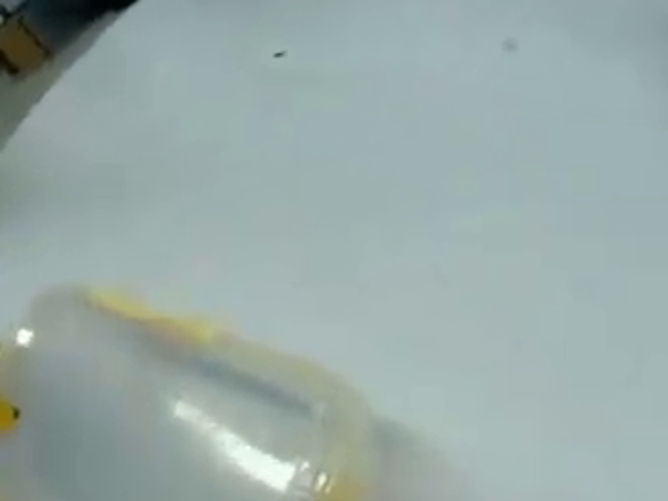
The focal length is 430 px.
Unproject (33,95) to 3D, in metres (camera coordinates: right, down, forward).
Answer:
(-2.519, -1.540, 3.018)

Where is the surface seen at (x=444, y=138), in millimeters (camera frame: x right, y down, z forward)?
(73, -73, 269)

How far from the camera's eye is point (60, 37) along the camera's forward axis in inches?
143.42

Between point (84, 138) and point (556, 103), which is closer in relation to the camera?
point (556, 103)

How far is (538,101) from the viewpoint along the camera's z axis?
0.885ft

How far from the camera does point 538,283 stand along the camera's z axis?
199 millimetres

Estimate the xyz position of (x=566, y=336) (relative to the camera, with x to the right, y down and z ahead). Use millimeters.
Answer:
(112, 34, 181)

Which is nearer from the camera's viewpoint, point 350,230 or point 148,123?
point 350,230

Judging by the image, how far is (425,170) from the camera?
25.6cm

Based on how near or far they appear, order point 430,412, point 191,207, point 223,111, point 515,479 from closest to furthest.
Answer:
point 515,479 → point 430,412 → point 191,207 → point 223,111

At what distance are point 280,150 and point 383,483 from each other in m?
0.224

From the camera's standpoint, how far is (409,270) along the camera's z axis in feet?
0.724

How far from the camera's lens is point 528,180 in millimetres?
235

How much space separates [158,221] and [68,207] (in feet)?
0.441

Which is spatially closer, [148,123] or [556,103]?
[556,103]

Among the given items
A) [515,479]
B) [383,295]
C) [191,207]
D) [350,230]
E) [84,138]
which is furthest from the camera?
[84,138]

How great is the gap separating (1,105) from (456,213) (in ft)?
15.530

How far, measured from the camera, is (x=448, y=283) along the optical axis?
0.211 metres

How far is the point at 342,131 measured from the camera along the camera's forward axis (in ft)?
0.969

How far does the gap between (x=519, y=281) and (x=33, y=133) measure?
63.8 centimetres

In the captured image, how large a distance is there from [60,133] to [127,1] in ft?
15.428

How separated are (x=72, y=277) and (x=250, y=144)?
17.2 cm

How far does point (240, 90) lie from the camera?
368 millimetres
